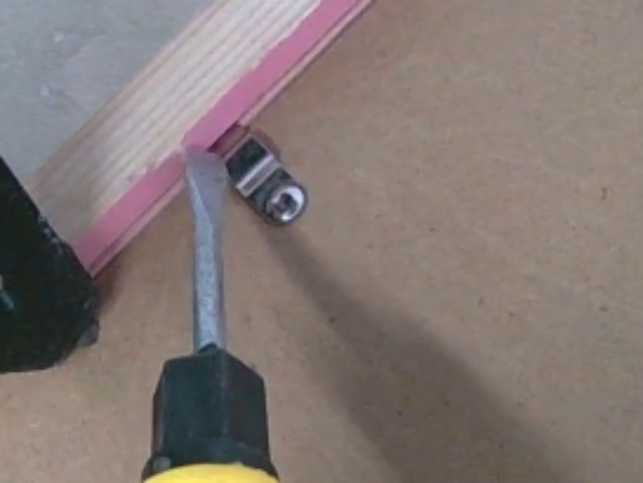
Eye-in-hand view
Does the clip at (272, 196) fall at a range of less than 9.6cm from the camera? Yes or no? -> No.
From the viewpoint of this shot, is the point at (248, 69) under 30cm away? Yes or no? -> Yes.
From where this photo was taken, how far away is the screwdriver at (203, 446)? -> 9.0cm.
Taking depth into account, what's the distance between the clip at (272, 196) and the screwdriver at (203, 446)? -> 5.8cm.
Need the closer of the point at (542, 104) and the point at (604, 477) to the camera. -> The point at (604, 477).
